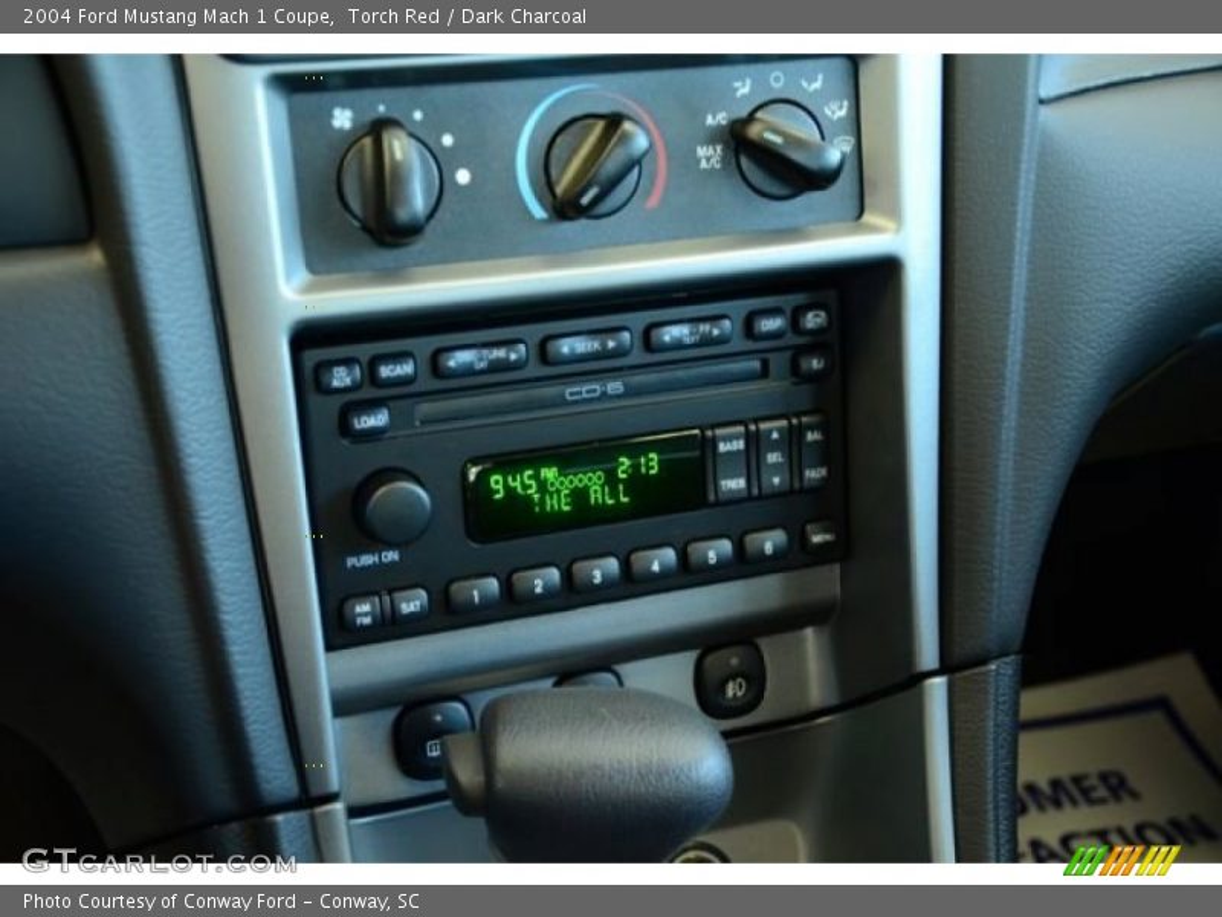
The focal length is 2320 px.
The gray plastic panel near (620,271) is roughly 241 millimetres across.
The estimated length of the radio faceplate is 191 millimetres.
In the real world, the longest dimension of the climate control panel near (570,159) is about 189 millimetres.
